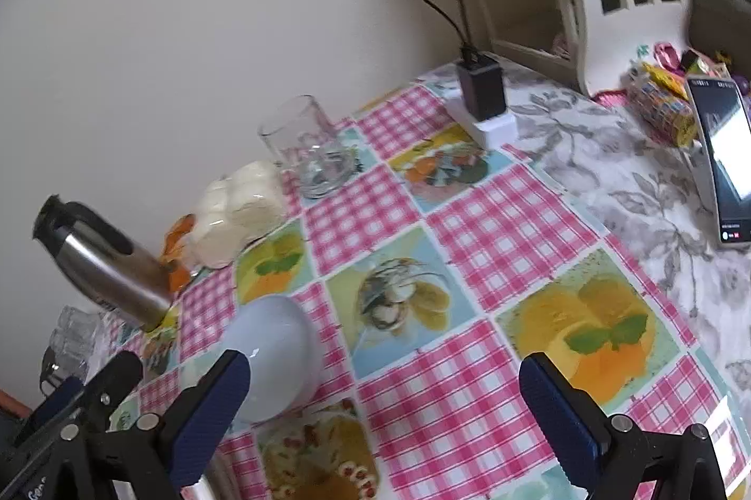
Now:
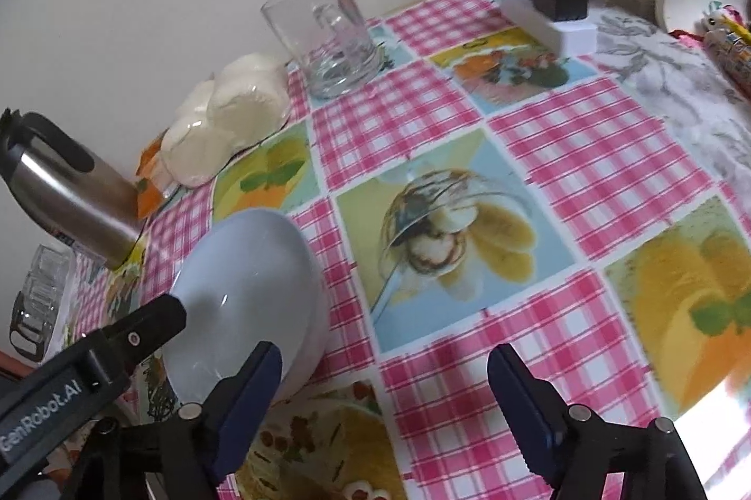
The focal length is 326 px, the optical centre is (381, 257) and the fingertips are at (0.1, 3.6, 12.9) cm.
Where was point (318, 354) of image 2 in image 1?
[316, 384]
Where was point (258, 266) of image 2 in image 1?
[276, 330]
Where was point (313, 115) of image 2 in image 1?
[305, 214]
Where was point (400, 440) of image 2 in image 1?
[371, 432]
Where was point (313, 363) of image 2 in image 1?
[313, 390]
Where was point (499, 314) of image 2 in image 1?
[426, 351]
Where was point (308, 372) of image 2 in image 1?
[310, 395]
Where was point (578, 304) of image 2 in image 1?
[477, 341]
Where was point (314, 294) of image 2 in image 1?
[312, 347]
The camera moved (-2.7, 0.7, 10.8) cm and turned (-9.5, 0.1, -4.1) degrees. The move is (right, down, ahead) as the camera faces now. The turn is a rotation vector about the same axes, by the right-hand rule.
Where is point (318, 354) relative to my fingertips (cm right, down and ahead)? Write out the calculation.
Match in image 1: (316, 384)
Lens distortion: too large to triangulate
Depth ≈ 13.7 cm
Right of the camera ≈ -2.8 cm
Down from the camera ≈ 4.3 cm
Offset = (right, down, depth) - fingertips = (-2.8, 4.3, 13.7) - (0.1, 3.6, 12.9) = (-2.9, 0.7, 0.8) cm
Between the fingers? maybe
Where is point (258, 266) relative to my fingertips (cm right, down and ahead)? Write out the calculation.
Match in image 1: (276, 330)
Lens distortion: too large to triangulate
Depth ≈ 18.4 cm
Right of the camera ≈ -7.3 cm
Down from the camera ≈ 0.5 cm
Offset = (right, down, depth) - fingertips = (-7.3, 0.5, 18.4) - (0.1, 3.6, 12.9) = (-7.4, -3.1, 5.5) cm
Between the fingers? no
